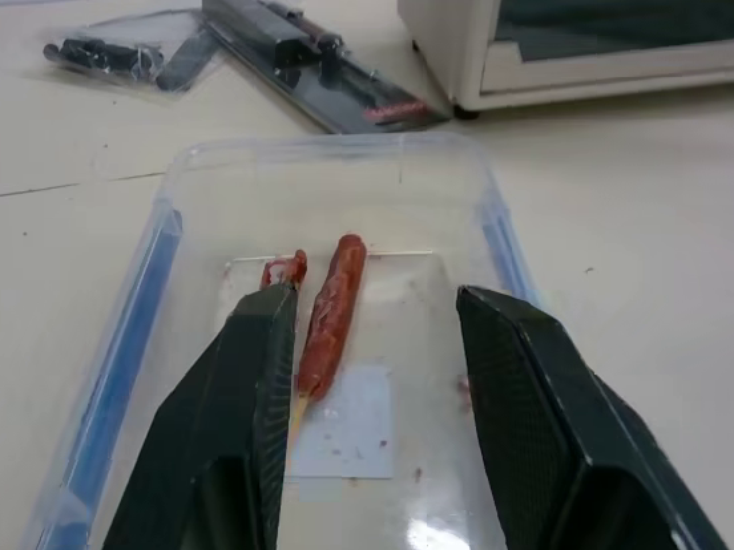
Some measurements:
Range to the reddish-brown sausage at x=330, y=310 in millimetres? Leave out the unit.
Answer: 224
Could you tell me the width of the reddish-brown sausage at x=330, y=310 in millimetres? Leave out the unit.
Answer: 18
